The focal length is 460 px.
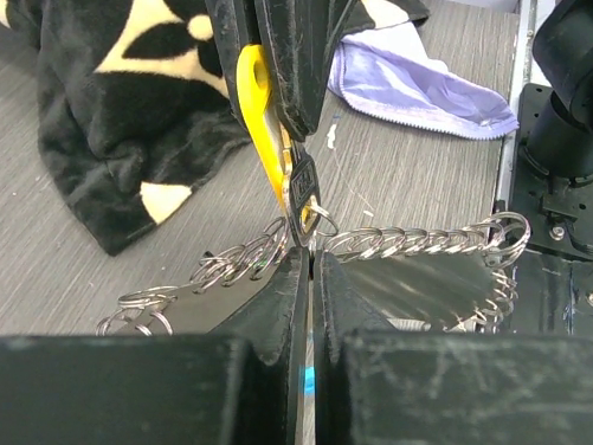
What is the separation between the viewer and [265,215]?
1.234ft

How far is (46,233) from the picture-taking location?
36.8 cm

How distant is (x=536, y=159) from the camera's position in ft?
1.252

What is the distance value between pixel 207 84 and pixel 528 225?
0.952 feet

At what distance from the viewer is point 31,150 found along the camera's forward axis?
1.375 ft

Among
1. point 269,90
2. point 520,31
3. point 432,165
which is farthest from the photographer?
point 520,31

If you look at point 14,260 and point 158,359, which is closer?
point 158,359

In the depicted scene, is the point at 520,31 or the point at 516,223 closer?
the point at 516,223

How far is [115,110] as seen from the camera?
364 millimetres

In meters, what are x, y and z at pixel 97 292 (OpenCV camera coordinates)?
(-0.142, 0.050, 0.338)

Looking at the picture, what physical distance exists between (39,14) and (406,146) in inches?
13.05

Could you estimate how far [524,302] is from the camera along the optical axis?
328 mm

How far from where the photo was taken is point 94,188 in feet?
1.215

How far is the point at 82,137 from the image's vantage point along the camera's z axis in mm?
398

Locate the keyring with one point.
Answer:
[504,230]

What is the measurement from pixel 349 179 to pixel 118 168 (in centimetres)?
19.1

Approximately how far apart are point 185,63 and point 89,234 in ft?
0.506

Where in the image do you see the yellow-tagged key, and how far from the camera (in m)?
[256,97], 0.097 m

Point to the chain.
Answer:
(410, 242)

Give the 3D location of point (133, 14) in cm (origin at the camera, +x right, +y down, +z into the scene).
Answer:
(-12.0, -15.3, 33.9)
